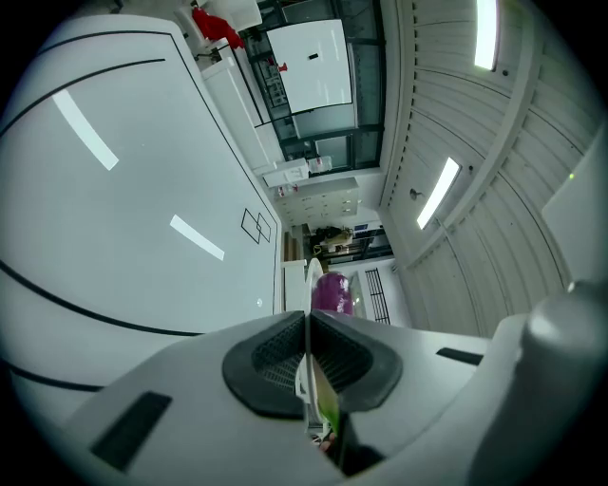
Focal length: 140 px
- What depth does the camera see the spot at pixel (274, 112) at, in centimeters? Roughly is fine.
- Looks like 202 centimeters.
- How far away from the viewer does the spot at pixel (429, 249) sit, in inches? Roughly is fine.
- The depth is 80 inches.
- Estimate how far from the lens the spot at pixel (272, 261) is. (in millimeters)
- Close to 511 millimeters.
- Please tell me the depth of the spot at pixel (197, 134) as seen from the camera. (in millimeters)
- Around 211 millimeters.
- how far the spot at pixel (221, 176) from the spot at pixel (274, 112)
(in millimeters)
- Straight line: 2789 millimeters.
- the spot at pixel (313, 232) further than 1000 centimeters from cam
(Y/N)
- N
